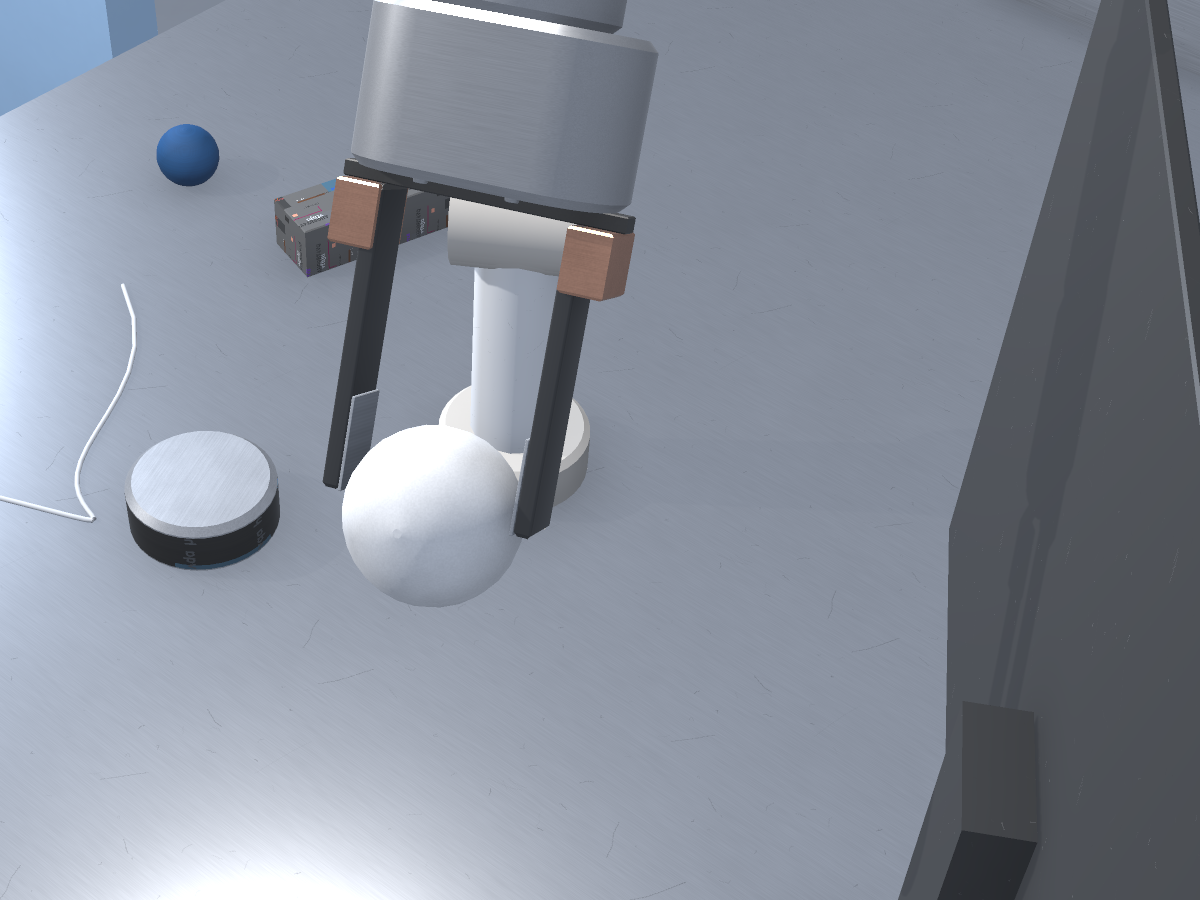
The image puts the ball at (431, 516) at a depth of 64.7 cm.
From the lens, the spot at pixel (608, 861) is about 92.4 cm away.
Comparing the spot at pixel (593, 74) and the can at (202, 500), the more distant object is the can at (202, 500).
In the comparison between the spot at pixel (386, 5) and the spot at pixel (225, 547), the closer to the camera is the spot at pixel (386, 5).
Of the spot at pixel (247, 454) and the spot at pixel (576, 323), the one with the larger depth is the spot at pixel (247, 454).
